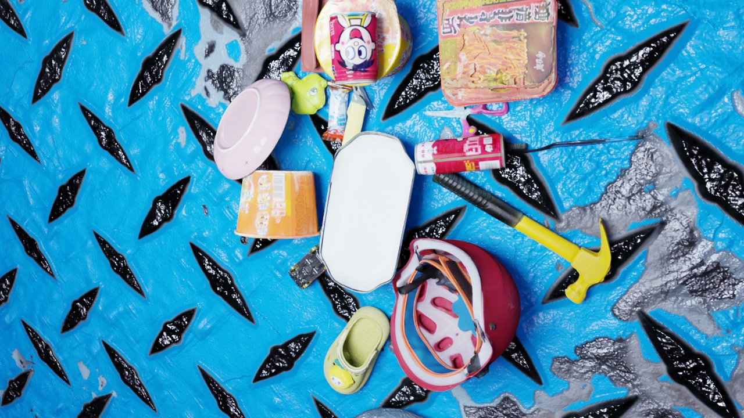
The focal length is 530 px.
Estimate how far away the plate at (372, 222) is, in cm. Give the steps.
Edges: (380, 132), (350, 290)
Physical size ~ 26.8 cm
Apparent size = sqrt((380 - 350)**2 + (290 - 132)**2) = 161 px
Depth = focal length * physical size / apparent size = 530 * 26.8 / 161 = 88.2 cm
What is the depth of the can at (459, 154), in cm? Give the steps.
Edges: (414, 158), (504, 149)
Physical size ~ 14.0 cm
Apparent size = sqrt((504 - 414)**2 + (158 - 149)**2) = 90 px
Depth = focal length * physical size / apparent size = 530 * 14.0 / 90 = 82.4 cm
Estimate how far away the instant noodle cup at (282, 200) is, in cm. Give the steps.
Edges: (239, 204), (316, 204)
Physical size ~ 13.5 cm
Apparent size = 316 - 239 = 77 px
Depth = focal length * physical size / apparent size = 530 * 13.5 / 77 = 92.9 cm
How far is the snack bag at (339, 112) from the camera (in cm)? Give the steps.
Edges: (340, 84), (330, 141)
Physical size ~ 9.8 cm
Apparent size = sqrt((340 - 330)**2 + (141 - 84)**2) = 58 px
Depth = focal length * physical size / apparent size = 530 * 9.8 / 58 = 89.6 cm
